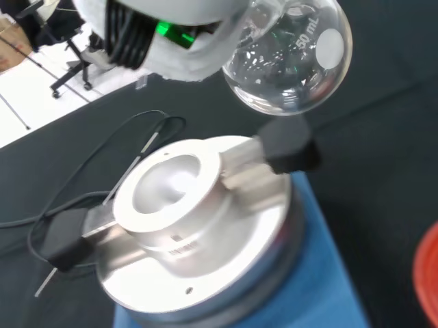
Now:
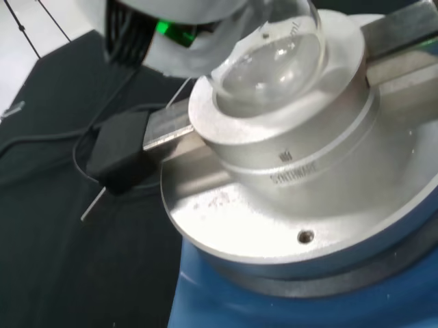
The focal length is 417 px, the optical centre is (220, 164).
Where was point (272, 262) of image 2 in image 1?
[168, 310]
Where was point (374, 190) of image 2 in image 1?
[230, 256]
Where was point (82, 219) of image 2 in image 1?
[36, 296]
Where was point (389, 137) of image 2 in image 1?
[242, 221]
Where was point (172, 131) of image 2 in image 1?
[104, 223]
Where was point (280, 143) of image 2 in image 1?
[173, 229]
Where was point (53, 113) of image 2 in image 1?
[9, 201]
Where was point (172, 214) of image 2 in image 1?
[104, 282]
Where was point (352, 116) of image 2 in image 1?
[217, 209]
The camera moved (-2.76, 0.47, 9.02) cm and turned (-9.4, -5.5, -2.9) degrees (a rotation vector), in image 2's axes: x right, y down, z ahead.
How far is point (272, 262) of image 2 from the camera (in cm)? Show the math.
Same point in image 1: (168, 310)
Lens distortion: small
With the camera's turn undone = (168, 310) rotated by (9.4, 5.5, 2.9) degrees = (204, 234)
Parallax in x = 204 - 272 = -68 px
Pixels from centre = 204 - 220 = -16 px
Depth = (focal length * move right - pixels from centre * move ahead) / parallax = (417 * (-2.76) - (-16) * 9.02) / (-68) = (-1150.92 - (-144.32)) / (-68) = -1006.6 / (-68) = 14.8 cm
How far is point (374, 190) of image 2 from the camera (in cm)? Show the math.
Same point in image 1: (230, 256)
Lens distortion: small
With the camera's turn undone = (230, 256) rotated by (9.4, 5.5, 2.9) degrees = (267, 188)
Parallax in x = 267 - 374 = -107 px
Pixels from centre = 267 - 220 = 47 px
Depth = (focal length * move right - pixels from centre * move ahead) / parallax = (417 * (-2.76) - 47 * 9.02) / (-107) = (-1150.92 - 423.94) / (-107) = -1574.86 / (-107) = 14.7 cm
